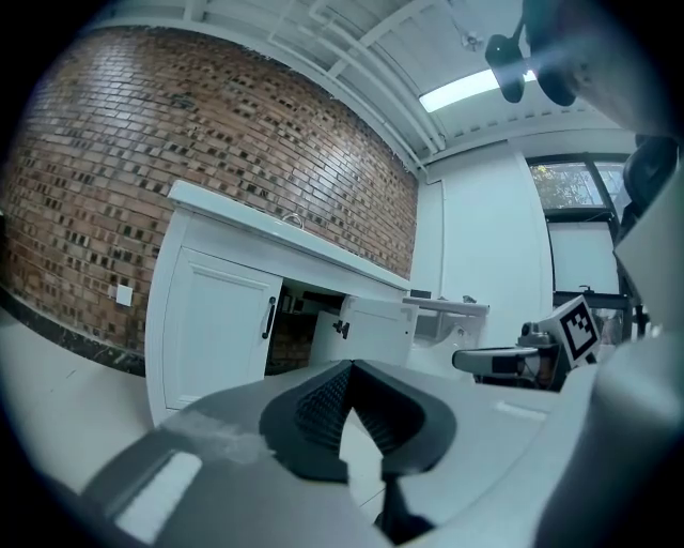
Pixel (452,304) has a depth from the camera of 33.4 in.
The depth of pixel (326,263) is 22.1 in.
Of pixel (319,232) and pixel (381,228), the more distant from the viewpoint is pixel (381,228).
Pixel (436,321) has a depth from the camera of 51.9 in.
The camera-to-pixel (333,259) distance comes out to 21.2 in.
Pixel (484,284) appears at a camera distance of 43.5 in.
